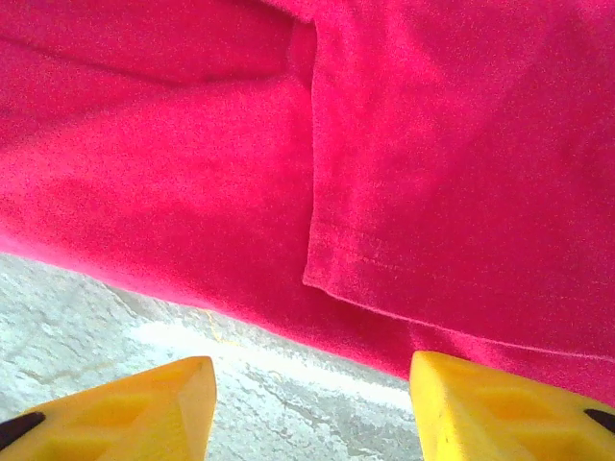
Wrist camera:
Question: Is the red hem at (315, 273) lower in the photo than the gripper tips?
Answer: no

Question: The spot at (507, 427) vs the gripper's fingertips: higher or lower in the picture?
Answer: lower

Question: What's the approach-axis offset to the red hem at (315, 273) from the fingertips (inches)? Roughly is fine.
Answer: 2 inches

